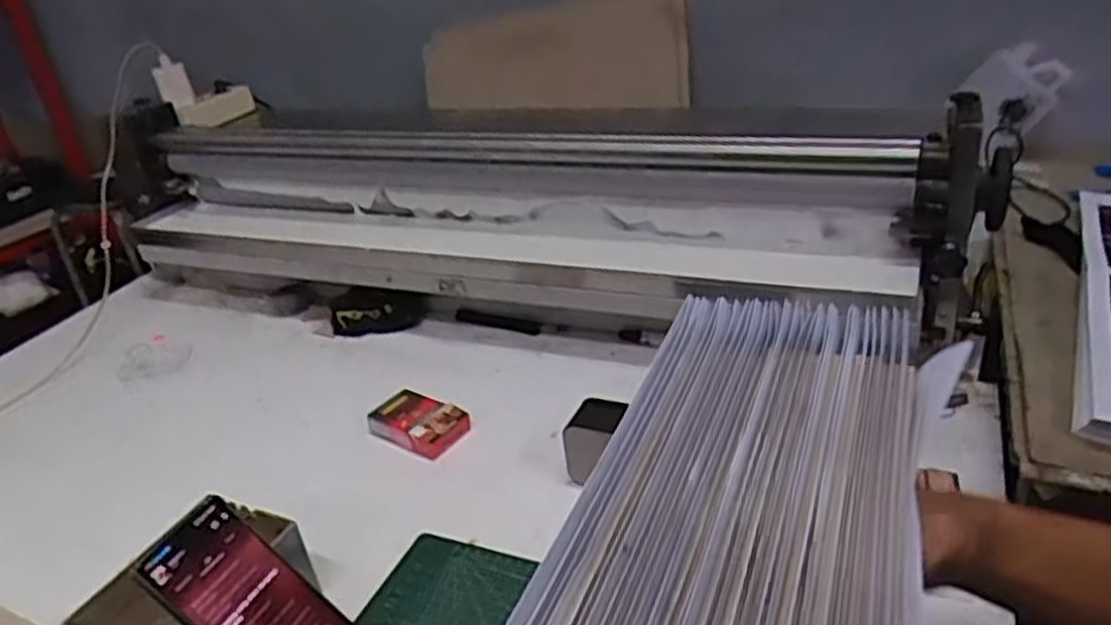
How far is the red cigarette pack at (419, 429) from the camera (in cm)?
80.3
